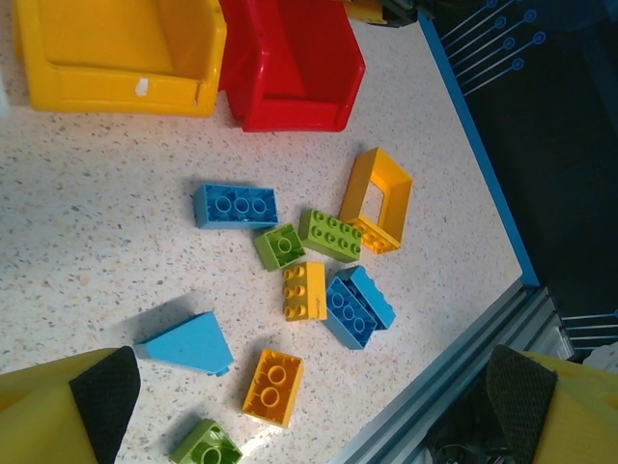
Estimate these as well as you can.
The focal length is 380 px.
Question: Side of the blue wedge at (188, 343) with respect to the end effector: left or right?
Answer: Left.

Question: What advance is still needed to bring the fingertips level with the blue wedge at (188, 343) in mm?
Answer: About 113 mm.

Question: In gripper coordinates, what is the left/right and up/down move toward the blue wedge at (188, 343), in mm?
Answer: 81 mm left; 101 mm down.

